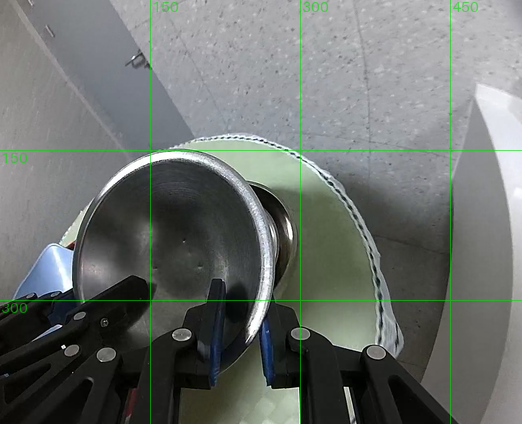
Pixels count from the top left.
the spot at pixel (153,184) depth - 5.2 inches.
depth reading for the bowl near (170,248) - 5.8 inches.
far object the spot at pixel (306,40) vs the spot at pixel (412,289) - The spot at pixel (412,289).
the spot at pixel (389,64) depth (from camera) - 20.7 inches.
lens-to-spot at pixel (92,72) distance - 41.1 inches.
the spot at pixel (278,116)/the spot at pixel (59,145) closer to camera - The spot at pixel (278,116).
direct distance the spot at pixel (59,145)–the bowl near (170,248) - 69.3 inches.
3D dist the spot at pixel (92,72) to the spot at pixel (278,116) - 45.9 inches.
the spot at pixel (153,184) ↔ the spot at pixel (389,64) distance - 27.4 inches.
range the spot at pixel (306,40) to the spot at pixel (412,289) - 43.2 inches.
